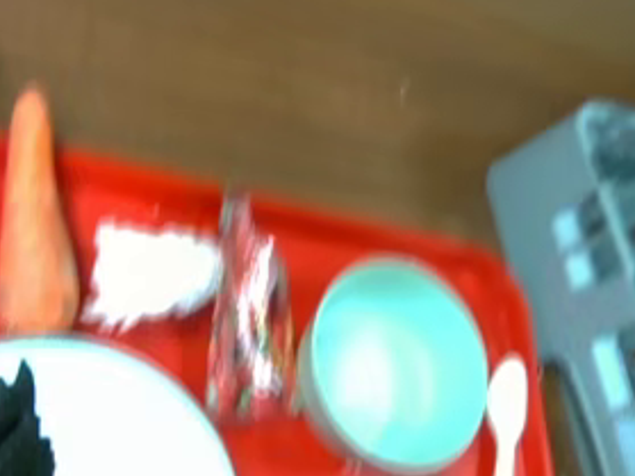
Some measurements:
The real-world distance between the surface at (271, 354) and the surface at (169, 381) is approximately 0.059 metres.
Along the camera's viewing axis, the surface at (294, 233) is 0.486 metres out.
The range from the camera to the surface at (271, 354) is 0.439 metres.
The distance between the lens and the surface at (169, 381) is 0.413 metres.
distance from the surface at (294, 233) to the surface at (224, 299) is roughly 0.075 metres
